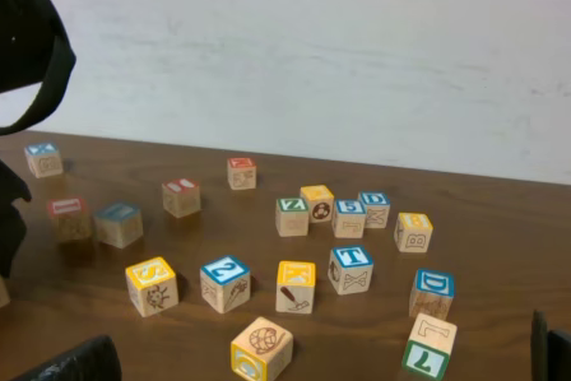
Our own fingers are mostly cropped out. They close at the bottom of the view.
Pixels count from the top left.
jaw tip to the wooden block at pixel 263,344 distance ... 7.3 inches.
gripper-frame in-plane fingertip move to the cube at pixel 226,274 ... Left 3.0 inches / down 4.0 inches.
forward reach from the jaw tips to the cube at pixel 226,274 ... 8.1 inches.
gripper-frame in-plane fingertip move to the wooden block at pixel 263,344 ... Left 1.6 inches / down 4.5 inches.
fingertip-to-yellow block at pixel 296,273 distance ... 9.5 inches.
